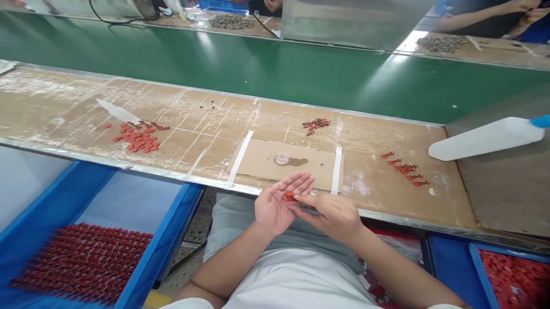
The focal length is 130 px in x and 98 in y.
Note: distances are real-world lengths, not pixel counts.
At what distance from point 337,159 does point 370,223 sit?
798mm

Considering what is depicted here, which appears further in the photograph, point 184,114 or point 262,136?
point 184,114

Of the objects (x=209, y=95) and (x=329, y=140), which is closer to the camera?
(x=329, y=140)

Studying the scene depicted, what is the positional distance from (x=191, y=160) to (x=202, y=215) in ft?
3.009

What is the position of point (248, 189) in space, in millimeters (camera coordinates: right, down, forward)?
(-56, 106, 340)

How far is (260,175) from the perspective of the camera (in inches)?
13.69

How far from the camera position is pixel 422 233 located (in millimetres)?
523

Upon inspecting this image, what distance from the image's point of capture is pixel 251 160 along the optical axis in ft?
1.204

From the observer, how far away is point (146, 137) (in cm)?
41.2

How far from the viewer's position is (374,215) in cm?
31.8

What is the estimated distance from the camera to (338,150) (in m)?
0.396

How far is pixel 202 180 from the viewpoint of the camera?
35.2cm

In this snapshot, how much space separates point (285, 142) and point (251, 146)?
0.339 ft

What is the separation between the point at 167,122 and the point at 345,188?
0.595 meters

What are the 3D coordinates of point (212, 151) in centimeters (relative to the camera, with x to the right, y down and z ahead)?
(-16.9, -2.5, 38.8)

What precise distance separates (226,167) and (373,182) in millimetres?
394

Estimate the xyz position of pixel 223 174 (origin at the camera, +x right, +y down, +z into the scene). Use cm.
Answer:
(-12.6, 5.8, 35.5)

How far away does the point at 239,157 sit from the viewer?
0.371m

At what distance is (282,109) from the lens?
0.465 metres

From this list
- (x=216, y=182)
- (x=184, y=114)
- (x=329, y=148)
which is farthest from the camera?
(x=184, y=114)

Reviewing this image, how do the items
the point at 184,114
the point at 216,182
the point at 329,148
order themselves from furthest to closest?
the point at 184,114, the point at 329,148, the point at 216,182

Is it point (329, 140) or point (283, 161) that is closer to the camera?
point (283, 161)

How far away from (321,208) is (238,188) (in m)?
0.208
